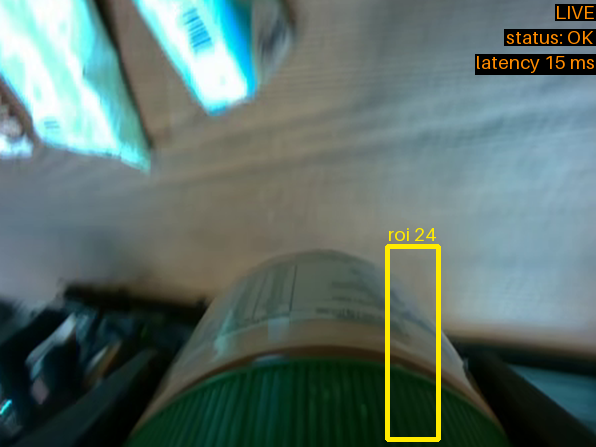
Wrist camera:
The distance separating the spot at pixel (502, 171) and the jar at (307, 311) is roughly 16cm.
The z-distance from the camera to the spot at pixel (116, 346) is 43cm.
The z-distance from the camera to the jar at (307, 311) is 8cm.
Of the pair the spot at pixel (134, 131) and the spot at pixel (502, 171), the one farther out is the spot at pixel (134, 131).
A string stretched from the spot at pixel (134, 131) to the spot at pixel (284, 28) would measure 12cm.
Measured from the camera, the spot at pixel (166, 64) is 23cm away.
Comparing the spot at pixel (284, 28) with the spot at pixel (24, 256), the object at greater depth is the spot at pixel (24, 256).
